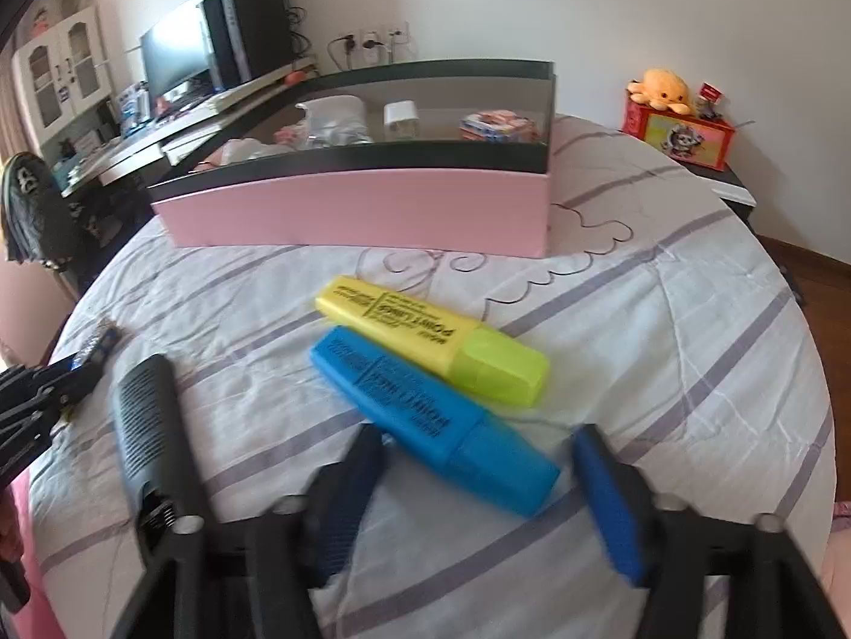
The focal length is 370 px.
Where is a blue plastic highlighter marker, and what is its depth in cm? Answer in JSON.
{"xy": [434, 421], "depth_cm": 11.0}
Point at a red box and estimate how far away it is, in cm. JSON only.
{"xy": [686, 138], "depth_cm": 87.1}
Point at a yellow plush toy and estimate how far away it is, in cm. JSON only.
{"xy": [662, 89], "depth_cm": 78.8}
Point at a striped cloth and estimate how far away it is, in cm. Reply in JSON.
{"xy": [676, 340], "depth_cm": 14.1}
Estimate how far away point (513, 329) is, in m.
0.150
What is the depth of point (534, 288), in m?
0.164
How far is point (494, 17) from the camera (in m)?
0.858
